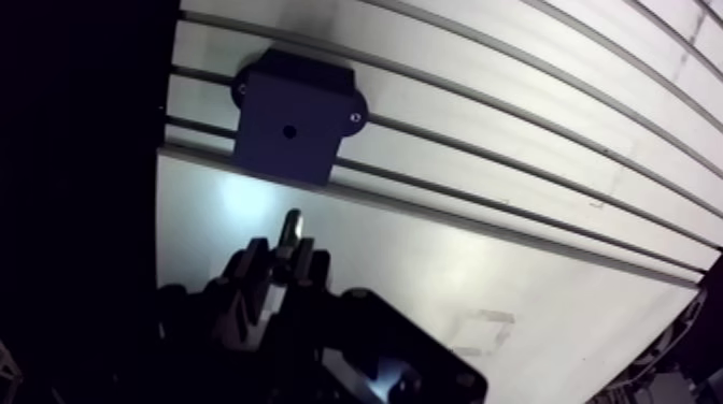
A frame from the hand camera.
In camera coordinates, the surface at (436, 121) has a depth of 0.356 m.
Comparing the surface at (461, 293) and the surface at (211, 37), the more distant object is the surface at (461, 293).
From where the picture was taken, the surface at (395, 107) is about 0.348 m away.
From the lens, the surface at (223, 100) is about 0.340 m away.
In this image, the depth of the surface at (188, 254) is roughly 0.424 m.
